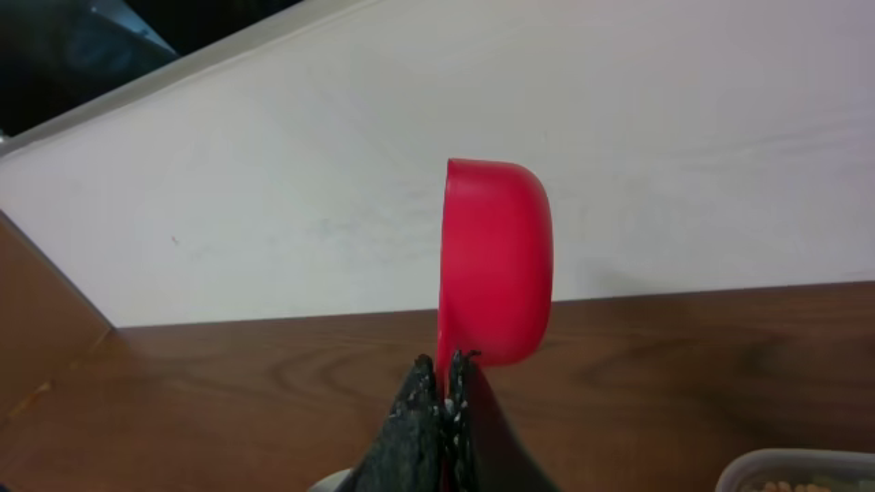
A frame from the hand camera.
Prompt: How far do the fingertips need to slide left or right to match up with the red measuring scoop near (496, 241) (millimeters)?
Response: 15 mm to the right

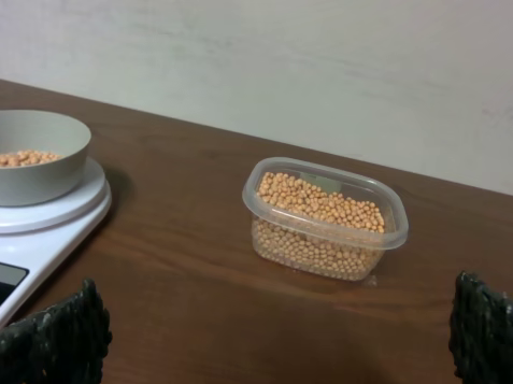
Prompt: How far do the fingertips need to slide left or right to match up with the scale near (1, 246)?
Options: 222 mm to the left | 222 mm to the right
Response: 222 mm to the left

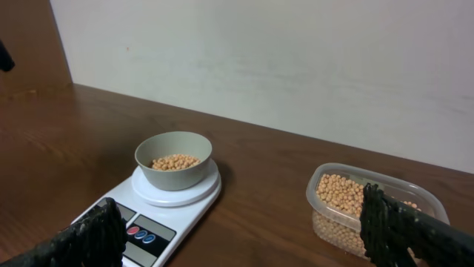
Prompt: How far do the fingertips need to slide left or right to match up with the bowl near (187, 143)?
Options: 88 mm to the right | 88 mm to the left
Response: 88 mm to the left

